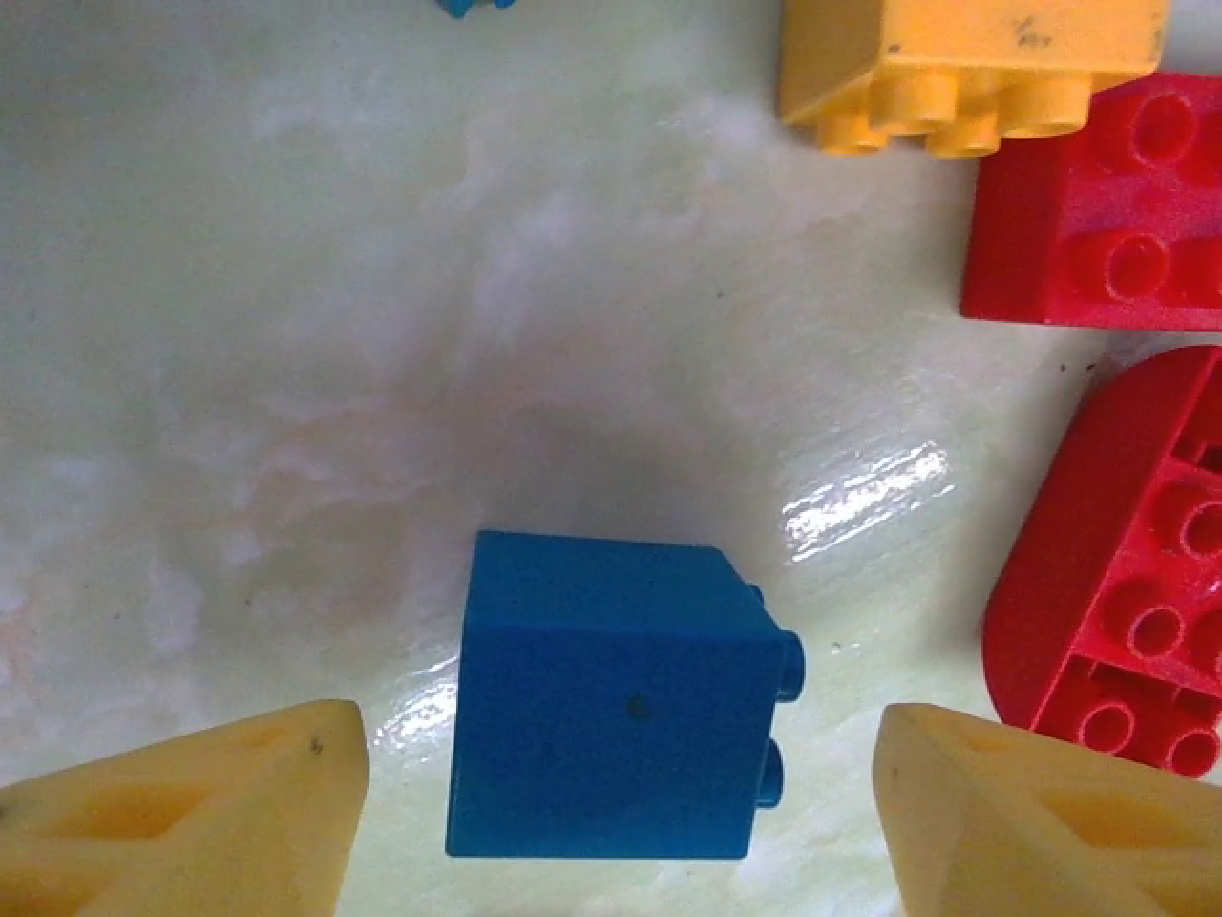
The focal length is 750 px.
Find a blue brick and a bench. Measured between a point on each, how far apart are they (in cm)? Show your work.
Blue brick: at (611, 698), depth: about 8.8 cm
Bench: at (287, 344), depth: about 10.5 cm
Gap in the image plane: about 6.4 cm
Depth gap = 10.5 - 8.8 = 1.7 cm
Distance = sqrt(gap in the image plane^2 + depth gap^2) = sqrt(6.4^2 + 1.7^2) = 6.6 cm
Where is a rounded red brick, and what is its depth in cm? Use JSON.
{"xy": [1127, 574], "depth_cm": 11.0}
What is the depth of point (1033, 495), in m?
0.125
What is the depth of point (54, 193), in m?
0.097
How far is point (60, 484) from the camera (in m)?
0.106
